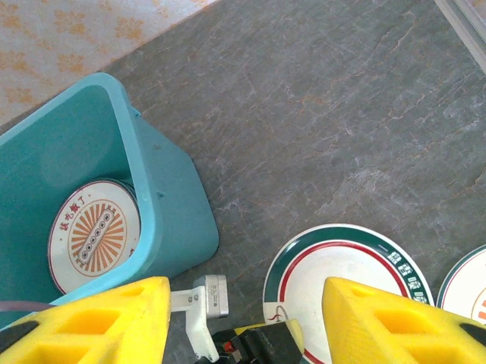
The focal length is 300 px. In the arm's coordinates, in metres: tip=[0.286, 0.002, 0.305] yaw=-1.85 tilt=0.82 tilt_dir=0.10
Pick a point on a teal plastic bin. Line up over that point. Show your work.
Teal plastic bin: pixel (86, 136)
Where the gripper would land: (336, 274)
Offset right in the image ≈ -0.282 m
Offset up in the image ≈ 0.171 m
Image right, in the arm's axes = (cos(yaw), sin(yaw)) = (cos(-1.85), sin(-1.85)) = (-0.276, -0.961)
Image up, in the arm's axes = (-sin(yaw), cos(yaw)) = (0.961, -0.276)
Move = offset right × image right + offset up × image up = -0.282 × (-0.276, -0.961) + 0.171 × (0.961, -0.276) = (0.242, 0.224) m
Target = tip + move = (0.286, 0.002) + (0.242, 0.224) = (0.528, 0.226) m
Length of the move = √(0.242² + 0.224²) = 0.330 m
Lined up already (within 0.02 m)? 0.330 ≥ 0.02, so no
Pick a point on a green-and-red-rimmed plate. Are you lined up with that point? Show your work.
Green-and-red-rimmed plate: pixel (351, 252)
Where the gripper would land: (336, 274)
Offset right in the image ≈ 0.021 m
Offset up in the image ≈ 0.025 m
Image right, in the arm's axes = (cos(yaw), sin(yaw)) = (cos(-1.85), sin(-1.85)) = (-0.276, -0.961)
Image up, in the arm's axes = (-sin(yaw), cos(yaw)) = (0.961, -0.276)
Move = offset right × image right + offset up × image up = 0.021 × (-0.276, -0.961) + 0.025 × (0.961, -0.276) = (0.018, -0.027) m
Target = tip + move = (0.286, 0.002) + (0.018, -0.027) = (0.304, -0.025) m
Length of the move = √(0.018² + (-0.027)²) = 0.032 m
Lined up (within 0.02 m)? 0.032 ≥ 0.02, so no
